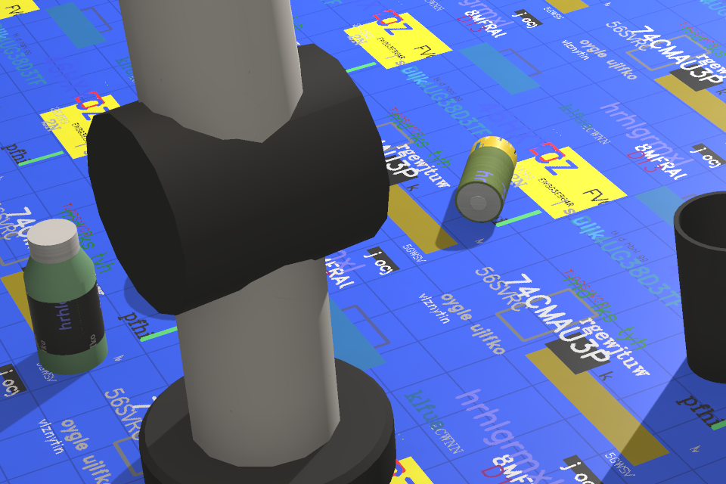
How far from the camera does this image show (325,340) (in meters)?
1.085

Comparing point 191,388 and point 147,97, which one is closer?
point 147,97

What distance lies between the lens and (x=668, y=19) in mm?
1590

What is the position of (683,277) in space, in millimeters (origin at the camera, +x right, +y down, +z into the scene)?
(185, 20, 1163)

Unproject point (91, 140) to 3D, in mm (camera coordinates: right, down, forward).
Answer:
(-140, -53, 1040)

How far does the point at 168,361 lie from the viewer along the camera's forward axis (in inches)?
49.04

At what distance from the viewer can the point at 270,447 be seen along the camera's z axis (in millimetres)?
1089

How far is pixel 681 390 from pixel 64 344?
37.3 centimetres

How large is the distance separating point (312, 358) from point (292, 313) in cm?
3.7

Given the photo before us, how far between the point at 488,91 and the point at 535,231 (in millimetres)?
198

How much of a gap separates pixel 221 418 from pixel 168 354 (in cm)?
17.5

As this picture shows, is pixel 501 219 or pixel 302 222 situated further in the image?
pixel 501 219

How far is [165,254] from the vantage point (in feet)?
3.285

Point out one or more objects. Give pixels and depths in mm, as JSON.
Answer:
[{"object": "battery", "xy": [485, 179], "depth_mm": 1340}]

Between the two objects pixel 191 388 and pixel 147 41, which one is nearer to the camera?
pixel 147 41

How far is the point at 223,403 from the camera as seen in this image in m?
1.078

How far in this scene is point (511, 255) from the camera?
4.328 feet

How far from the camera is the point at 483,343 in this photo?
4.064 ft
